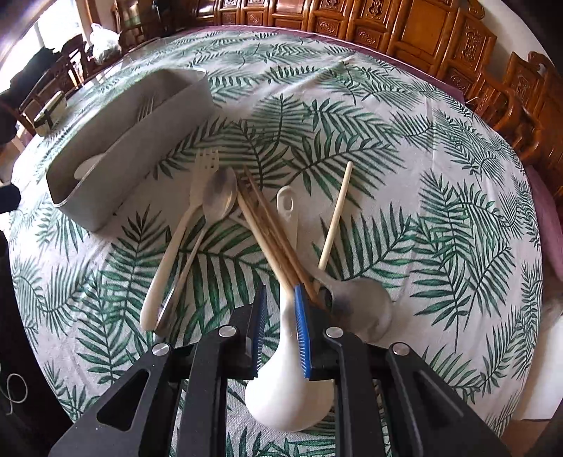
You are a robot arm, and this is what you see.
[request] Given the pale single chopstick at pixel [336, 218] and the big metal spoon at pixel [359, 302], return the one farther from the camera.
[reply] The pale single chopstick
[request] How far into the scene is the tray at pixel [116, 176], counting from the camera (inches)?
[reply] About 5.9 in
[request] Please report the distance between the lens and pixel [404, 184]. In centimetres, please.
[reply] About 18.4 cm
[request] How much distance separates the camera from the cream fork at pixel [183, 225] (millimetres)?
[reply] About 161 mm
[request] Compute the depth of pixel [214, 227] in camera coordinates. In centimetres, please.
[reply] About 16.2 cm
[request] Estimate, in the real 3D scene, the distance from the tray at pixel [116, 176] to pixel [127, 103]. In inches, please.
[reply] About 5.7 in
